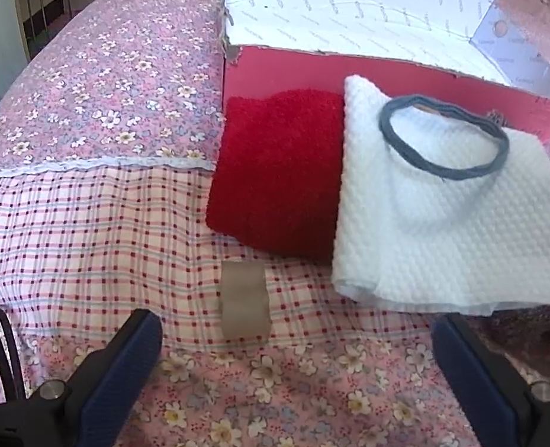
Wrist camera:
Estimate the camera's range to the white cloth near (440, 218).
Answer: 14.4 cm
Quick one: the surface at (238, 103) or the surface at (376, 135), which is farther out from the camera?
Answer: The surface at (238, 103)
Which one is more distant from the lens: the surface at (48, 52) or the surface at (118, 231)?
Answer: The surface at (48, 52)
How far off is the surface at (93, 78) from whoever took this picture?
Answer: 22.7 cm
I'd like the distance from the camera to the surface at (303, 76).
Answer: 18.7 cm
